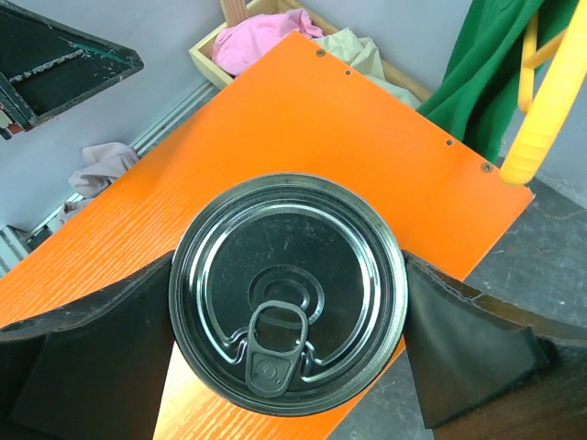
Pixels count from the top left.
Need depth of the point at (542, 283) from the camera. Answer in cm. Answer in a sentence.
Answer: I'd estimate 55.1 centimetres.
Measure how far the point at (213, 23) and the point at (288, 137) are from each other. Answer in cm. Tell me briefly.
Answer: Around 58.8 centimetres, point to point.
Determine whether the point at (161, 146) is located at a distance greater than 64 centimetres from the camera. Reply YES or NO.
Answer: NO.
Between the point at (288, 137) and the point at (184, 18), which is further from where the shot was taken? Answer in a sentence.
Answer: That would be the point at (184, 18).
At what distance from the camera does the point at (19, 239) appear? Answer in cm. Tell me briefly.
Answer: 66.6 centimetres, roughly.
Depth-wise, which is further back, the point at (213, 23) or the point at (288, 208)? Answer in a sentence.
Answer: That would be the point at (213, 23).
